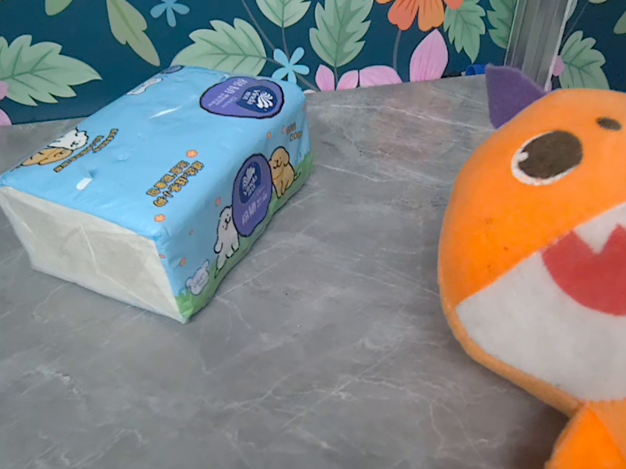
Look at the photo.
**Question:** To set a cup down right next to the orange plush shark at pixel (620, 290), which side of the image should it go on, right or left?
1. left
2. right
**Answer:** 2

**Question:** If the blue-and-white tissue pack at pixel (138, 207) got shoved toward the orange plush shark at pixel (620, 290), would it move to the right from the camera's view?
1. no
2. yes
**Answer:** 2

